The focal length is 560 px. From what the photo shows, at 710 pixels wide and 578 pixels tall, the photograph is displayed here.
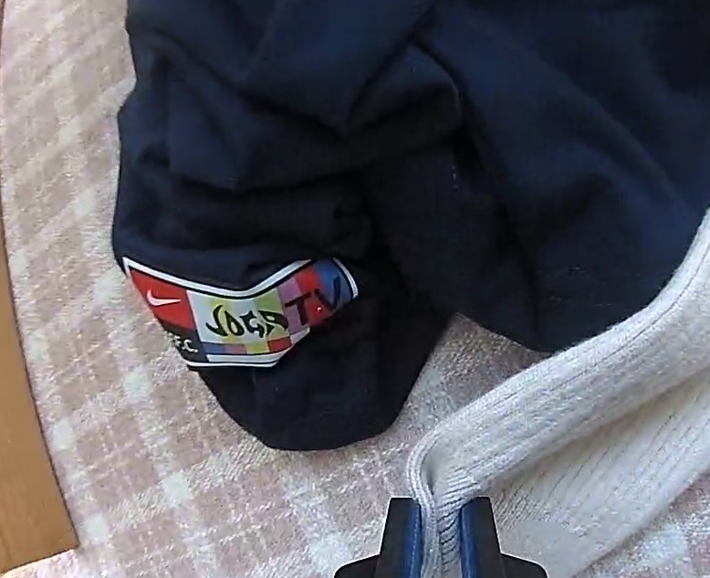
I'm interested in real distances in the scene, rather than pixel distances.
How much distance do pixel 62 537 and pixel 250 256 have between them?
0.17 metres

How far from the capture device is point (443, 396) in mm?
171

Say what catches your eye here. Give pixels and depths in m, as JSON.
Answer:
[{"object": "cream sleeve", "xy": [679, 315], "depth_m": 0.122}]

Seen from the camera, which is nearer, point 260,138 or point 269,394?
point 260,138

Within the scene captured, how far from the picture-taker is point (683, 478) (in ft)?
0.45

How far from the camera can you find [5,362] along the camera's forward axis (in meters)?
0.22

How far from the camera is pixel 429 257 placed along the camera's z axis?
0.480 feet

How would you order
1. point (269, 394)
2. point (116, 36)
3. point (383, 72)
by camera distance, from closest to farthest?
1. point (383, 72)
2. point (269, 394)
3. point (116, 36)

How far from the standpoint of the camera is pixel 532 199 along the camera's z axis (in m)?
0.13

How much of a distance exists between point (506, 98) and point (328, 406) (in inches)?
4.01

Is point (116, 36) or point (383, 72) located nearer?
point (383, 72)

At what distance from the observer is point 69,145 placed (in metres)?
0.23

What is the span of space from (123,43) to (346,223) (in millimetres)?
177

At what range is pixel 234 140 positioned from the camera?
12.8cm

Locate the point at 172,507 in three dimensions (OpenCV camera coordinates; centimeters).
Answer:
(-7.3, 8.0, 19.6)

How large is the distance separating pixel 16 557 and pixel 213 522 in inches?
3.70

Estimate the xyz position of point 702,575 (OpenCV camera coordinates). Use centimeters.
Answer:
(11.1, 9.2, 13.9)

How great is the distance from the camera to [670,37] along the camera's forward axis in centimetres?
12.9
